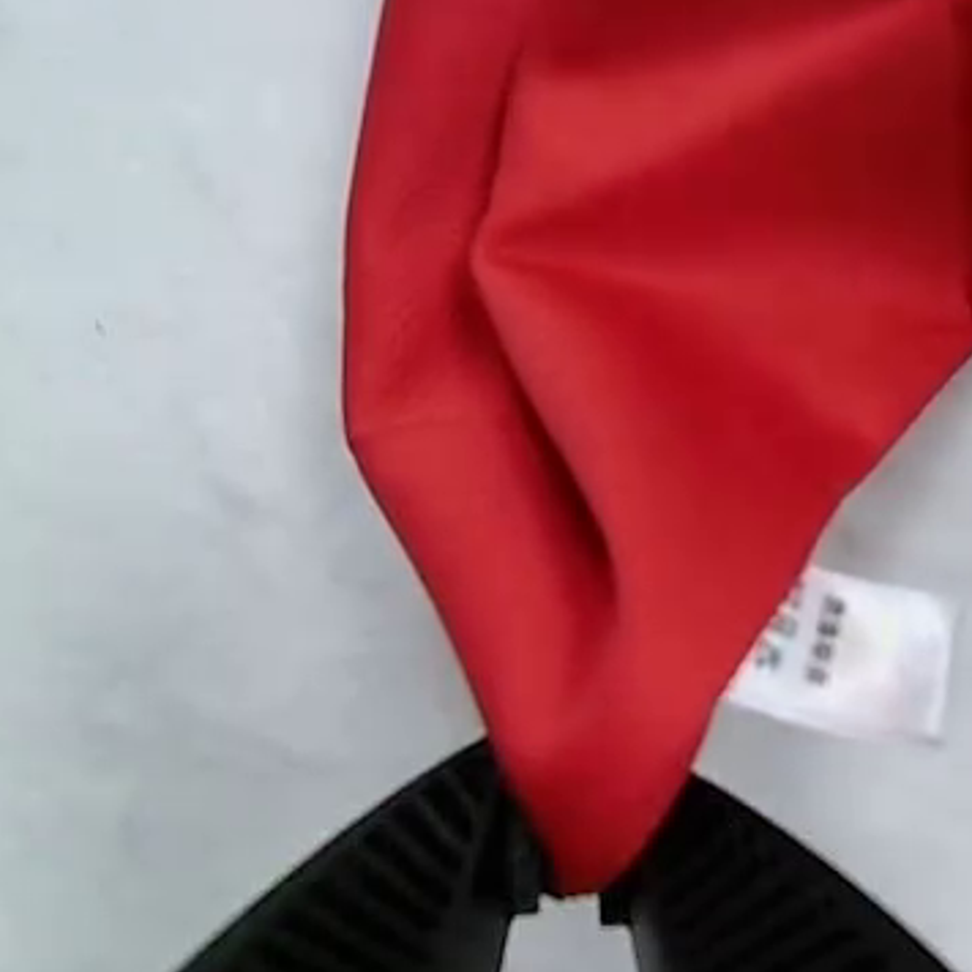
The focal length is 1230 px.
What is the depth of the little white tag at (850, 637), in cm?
15.6
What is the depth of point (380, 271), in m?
0.152
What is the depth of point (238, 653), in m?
0.183
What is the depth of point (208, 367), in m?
0.183
